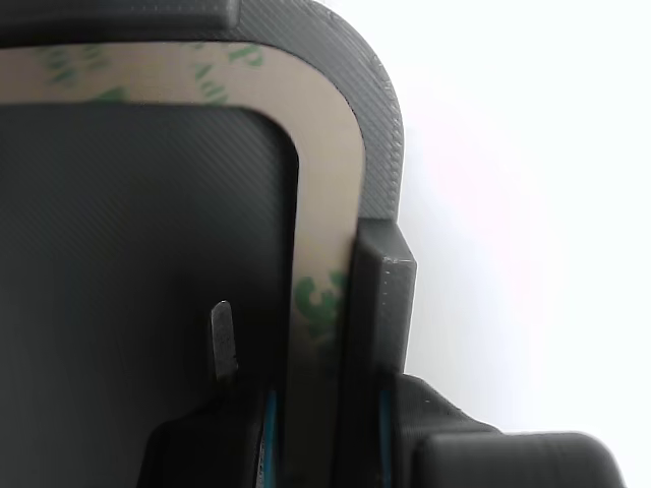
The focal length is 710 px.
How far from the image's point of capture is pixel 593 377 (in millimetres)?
211

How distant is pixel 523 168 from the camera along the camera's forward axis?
0.184 m

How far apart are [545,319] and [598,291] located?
19 millimetres

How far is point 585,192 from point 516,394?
67 mm

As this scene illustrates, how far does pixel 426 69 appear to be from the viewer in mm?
172

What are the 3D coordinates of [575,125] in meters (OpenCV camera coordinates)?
(0.066, -0.037, 0.181)

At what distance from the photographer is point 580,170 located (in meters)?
0.186

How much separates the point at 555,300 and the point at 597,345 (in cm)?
2.4

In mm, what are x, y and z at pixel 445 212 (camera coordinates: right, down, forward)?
(29, -13, 187)

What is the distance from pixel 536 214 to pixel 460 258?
0.025 meters

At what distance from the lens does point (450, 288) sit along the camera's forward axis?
195 millimetres

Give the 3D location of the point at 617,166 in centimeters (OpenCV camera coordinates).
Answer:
(8.1, -2.7, 18.6)

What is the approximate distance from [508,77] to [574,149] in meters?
0.029

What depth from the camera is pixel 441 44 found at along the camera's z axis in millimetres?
170

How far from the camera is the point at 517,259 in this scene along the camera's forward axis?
0.636 ft

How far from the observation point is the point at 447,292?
0.642ft

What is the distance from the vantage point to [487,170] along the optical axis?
0.184m
